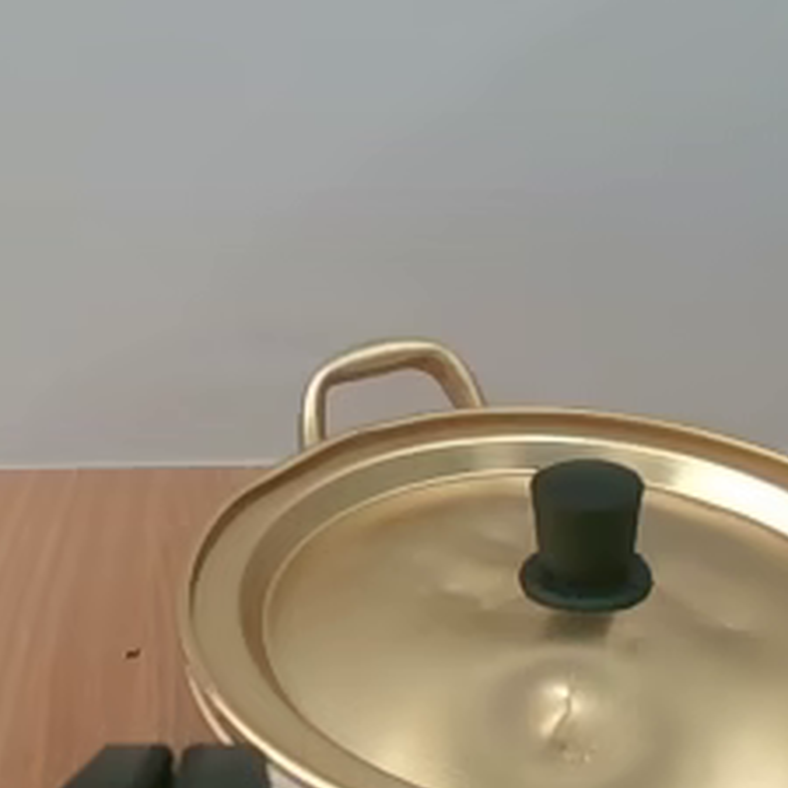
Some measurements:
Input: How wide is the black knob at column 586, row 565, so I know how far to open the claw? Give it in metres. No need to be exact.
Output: About 0.02 metres.
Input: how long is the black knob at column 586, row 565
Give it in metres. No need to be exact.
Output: About 0.03 metres.
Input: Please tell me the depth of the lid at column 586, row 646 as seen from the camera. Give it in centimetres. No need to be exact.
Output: About 27 centimetres.
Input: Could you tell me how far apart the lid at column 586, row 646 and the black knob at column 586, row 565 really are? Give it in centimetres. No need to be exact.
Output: About 2 centimetres.
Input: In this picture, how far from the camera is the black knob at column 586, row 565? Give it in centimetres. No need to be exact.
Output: About 28 centimetres.
